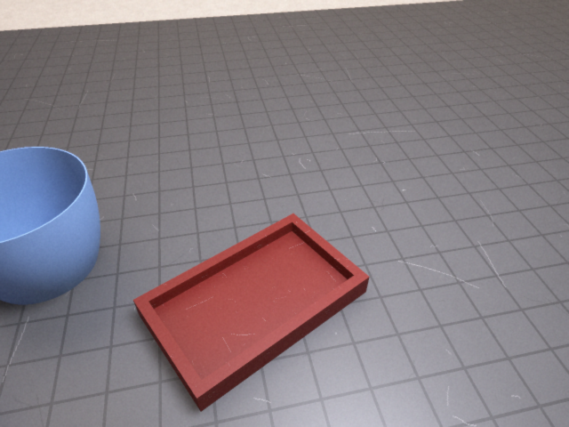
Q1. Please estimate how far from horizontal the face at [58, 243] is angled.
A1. roughly 87°

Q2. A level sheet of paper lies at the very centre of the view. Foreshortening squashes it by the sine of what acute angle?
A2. roughly 42°

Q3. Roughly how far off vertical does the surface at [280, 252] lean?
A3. roughly 90°

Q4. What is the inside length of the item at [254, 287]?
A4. roughly 13.1 cm

